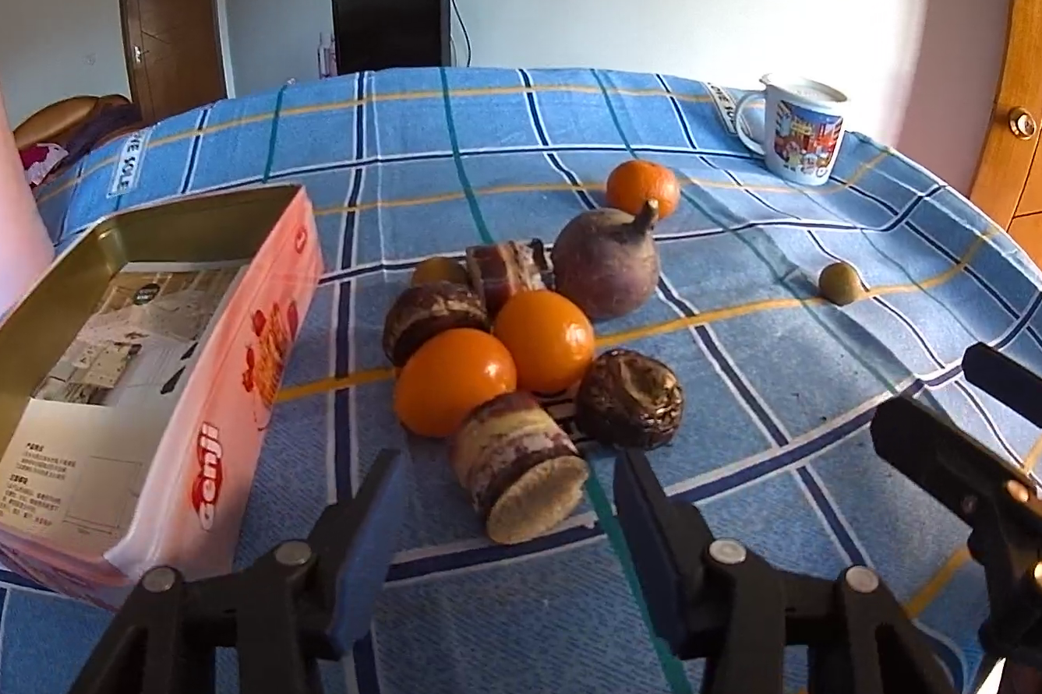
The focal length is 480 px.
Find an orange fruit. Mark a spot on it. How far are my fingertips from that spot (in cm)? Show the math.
Where the fingertips would meet: pixel (511, 463), depth ≈ 13.1 cm
Orange fruit: pixel (462, 367), depth ≈ 14.7 cm
Ahead = object depth − fingertip depth = 14.7 − 13.1 = 1.6 cm
Right of the fingertips ≈ -1.5 cm
Down from the fingertips ≈ -2.6 cm
Distance = √(ahead² + right² + down²) = √(1.6² + (-1.5)² + (-2.6)²) = 3.4 cm
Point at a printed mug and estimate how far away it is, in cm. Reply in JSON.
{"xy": [800, 142], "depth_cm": 36.7}
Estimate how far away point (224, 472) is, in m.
0.120
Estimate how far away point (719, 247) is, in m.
0.261
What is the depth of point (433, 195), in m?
0.304
